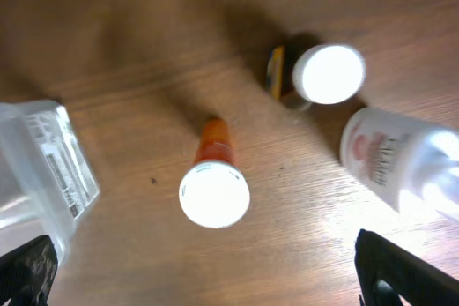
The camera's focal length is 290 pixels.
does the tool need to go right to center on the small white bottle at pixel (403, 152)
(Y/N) Y
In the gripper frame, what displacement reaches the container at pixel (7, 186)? left 14.1 cm, down 4.5 cm, forward 10.9 cm
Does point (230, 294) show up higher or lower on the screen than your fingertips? lower
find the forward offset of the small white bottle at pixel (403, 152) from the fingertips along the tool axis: 8.8 cm
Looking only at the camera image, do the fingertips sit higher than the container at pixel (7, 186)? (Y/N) N
